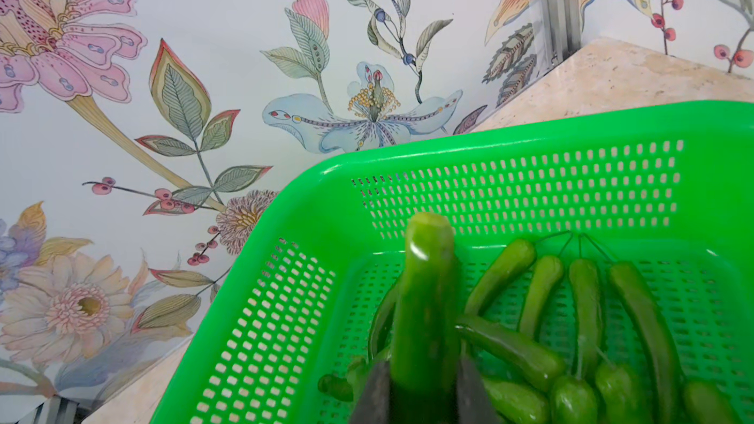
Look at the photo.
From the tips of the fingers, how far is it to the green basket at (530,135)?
7.3 in
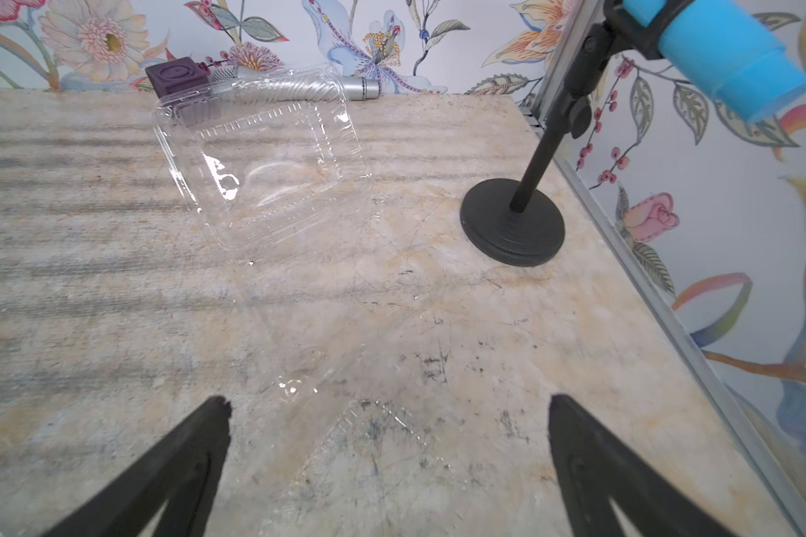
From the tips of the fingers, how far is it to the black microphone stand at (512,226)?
11.8 in
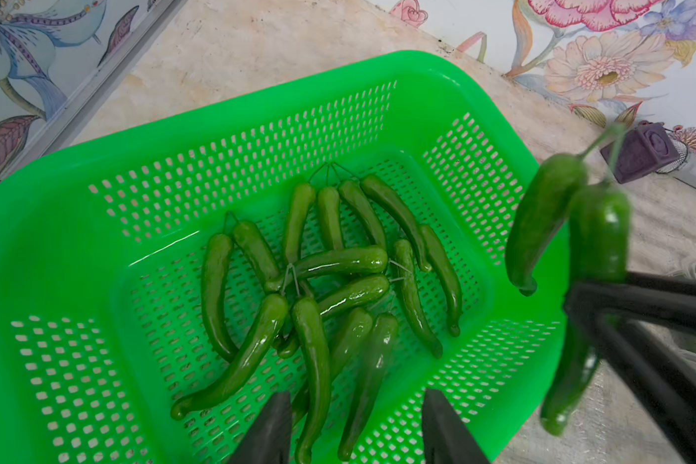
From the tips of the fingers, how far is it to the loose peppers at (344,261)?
7.1 in
